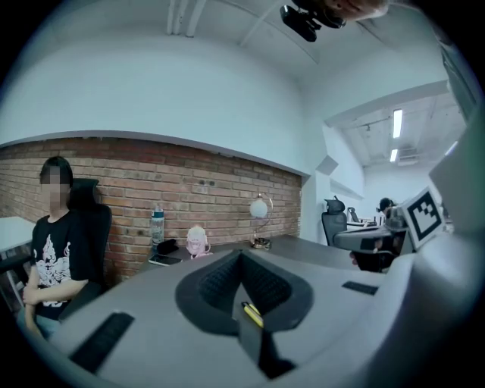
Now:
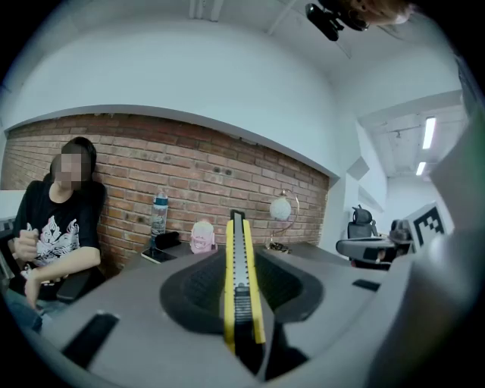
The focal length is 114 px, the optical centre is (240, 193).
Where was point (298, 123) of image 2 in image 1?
[268, 134]
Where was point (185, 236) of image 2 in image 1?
[181, 241]
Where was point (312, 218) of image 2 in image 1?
[289, 213]
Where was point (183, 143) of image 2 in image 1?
[171, 162]
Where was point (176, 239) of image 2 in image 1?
[174, 245]
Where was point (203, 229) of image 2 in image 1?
[197, 232]
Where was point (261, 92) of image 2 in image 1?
[234, 111]
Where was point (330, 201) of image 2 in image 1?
[304, 196]
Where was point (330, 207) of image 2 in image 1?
[305, 201]
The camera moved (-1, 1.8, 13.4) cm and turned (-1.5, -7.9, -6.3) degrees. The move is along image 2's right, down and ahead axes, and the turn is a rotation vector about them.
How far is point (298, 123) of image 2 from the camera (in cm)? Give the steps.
In image 1: (268, 134)
Lens distortion: too large to triangulate
Depth ≈ 68.6 cm
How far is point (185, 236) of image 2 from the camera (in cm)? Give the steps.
In image 1: (181, 241)
Lens distortion: too large to triangulate
Depth ≈ 58.1 cm
